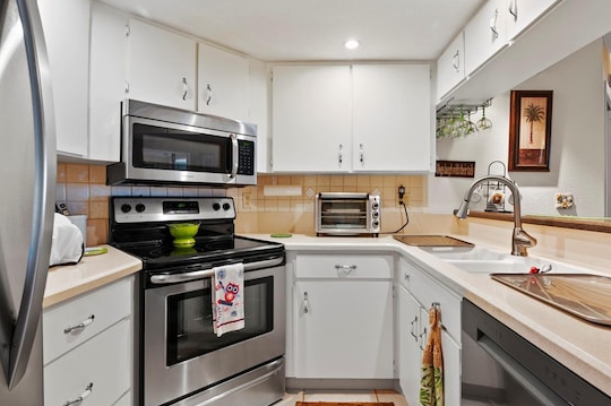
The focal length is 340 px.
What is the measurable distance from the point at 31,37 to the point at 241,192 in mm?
2053

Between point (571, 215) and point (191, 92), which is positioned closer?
point (571, 215)

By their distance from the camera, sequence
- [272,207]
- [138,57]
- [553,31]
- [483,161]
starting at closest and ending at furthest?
[553,31] → [138,57] → [483,161] → [272,207]

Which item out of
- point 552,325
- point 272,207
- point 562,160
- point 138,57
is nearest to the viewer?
point 552,325

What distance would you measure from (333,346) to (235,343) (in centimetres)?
61

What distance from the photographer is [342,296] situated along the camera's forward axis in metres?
2.07

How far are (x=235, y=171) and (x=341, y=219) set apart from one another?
821 mm

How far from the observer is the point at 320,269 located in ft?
6.80

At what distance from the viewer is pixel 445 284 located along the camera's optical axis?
1262 mm

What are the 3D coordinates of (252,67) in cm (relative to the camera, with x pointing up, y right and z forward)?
(94, -36, 233)

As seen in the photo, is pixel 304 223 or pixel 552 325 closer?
pixel 552 325

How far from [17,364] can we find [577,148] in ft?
6.22

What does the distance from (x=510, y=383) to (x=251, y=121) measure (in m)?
2.00

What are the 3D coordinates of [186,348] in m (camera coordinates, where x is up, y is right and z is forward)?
(-0.69, -0.57, 1.65)

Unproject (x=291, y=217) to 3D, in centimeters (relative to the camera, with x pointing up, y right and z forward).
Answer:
(-11, -11, 265)

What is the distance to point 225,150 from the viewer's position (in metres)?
2.10

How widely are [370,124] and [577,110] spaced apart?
3.86ft

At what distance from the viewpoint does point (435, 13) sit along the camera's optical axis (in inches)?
68.1

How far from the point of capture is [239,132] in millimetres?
2160

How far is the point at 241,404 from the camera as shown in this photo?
6.03 feet

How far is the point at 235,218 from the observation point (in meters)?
2.55

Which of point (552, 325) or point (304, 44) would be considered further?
point (304, 44)

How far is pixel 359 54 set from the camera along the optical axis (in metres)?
2.26
